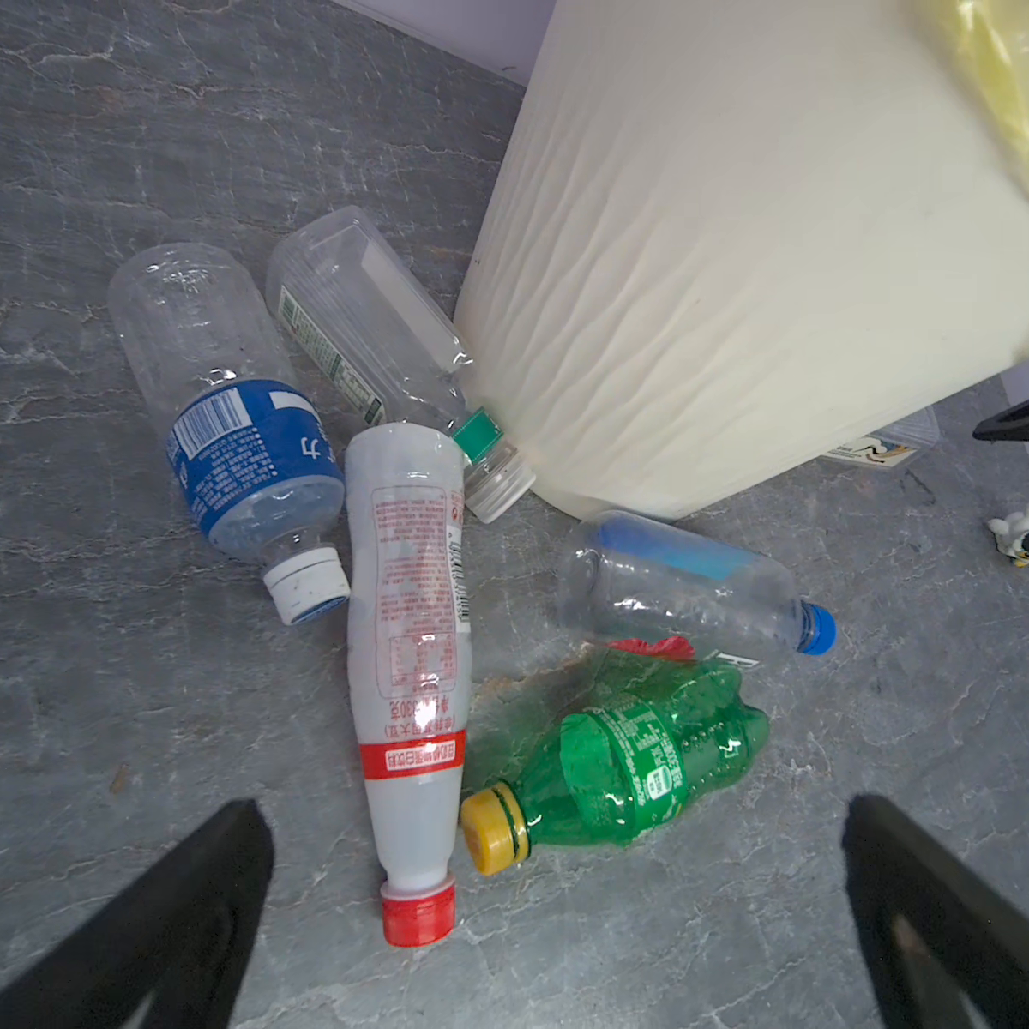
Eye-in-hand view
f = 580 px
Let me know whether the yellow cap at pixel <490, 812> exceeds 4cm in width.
no
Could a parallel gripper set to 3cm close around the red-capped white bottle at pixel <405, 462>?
no
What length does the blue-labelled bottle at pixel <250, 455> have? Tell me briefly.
Roughly 16.4cm at its longest.
